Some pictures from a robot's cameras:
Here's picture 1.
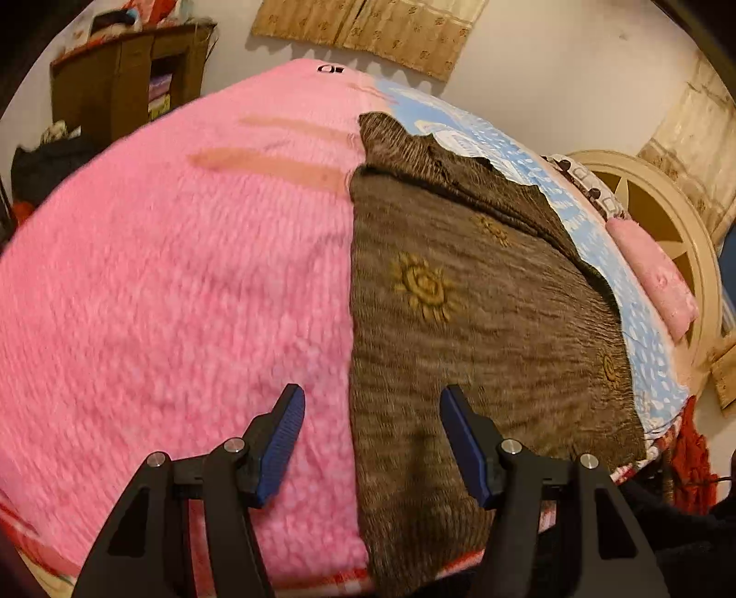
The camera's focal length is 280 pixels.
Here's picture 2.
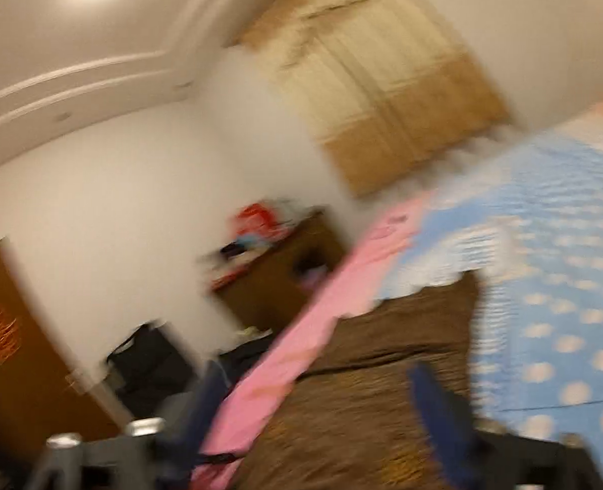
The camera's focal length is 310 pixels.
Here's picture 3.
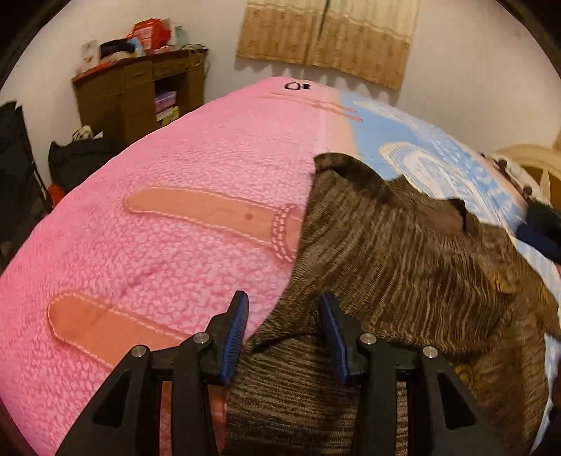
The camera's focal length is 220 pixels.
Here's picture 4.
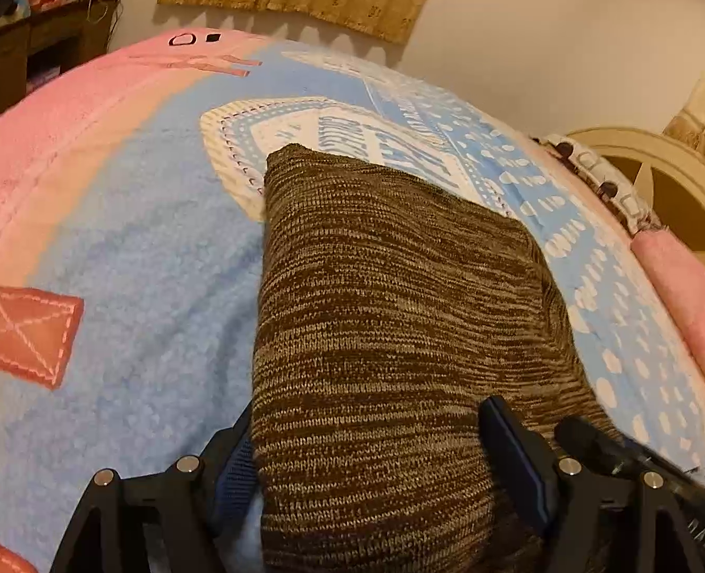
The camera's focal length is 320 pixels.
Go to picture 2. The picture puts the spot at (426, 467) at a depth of 244 mm.
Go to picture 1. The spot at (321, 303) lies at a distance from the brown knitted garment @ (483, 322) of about 107 mm.
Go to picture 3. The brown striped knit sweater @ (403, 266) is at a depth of 146 mm.
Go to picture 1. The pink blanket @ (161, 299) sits 104 mm from the camera.
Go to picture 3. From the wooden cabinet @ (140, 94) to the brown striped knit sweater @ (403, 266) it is 1526 mm.
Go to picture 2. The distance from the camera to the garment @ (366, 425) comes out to 365 mm.
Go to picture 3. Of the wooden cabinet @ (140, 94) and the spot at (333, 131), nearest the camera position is the spot at (333, 131).
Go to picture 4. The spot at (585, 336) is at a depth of 219 mm.
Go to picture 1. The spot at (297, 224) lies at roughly 162 mm from the camera.
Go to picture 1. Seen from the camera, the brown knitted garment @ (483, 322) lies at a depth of 178 mm.
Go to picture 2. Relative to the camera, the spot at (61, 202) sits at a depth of 1781 mm.
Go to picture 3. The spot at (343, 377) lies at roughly 63 mm from the camera.
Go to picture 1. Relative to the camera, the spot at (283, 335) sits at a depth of 120 mm.
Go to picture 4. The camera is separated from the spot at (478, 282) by 144 mm.
